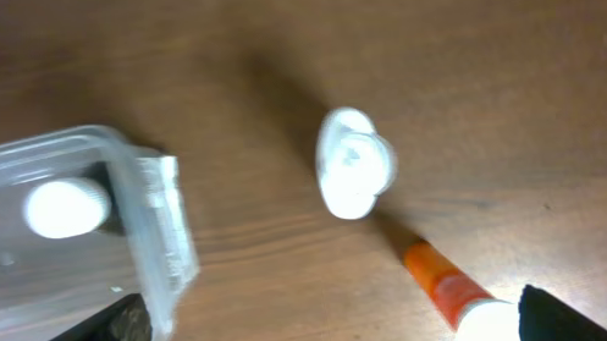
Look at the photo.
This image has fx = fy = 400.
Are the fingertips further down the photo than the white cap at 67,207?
yes
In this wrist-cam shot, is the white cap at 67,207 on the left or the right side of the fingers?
left
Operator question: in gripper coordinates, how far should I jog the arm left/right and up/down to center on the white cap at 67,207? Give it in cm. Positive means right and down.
-12.9, 3.0
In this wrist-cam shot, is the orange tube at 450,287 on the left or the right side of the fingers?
right
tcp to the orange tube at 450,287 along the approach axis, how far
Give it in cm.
10.5
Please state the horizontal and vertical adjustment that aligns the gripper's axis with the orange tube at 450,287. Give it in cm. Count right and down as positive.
7.4, 8.2
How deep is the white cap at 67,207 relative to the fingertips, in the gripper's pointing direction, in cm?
10.3
